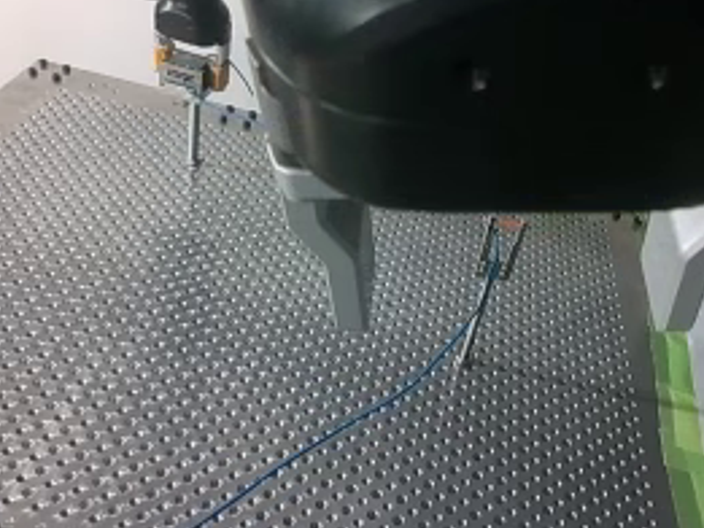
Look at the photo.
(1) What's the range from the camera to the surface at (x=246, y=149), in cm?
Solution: ~103.8 centimeters
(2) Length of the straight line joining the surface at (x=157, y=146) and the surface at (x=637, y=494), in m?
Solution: ~0.665 meters
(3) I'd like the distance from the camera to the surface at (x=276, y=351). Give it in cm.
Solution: ~75.5 centimeters
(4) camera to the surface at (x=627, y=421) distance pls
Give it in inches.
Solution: ~29.5 inches
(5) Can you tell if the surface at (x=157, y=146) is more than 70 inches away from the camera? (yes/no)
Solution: no
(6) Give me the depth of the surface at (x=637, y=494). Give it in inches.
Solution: ~26.7 inches
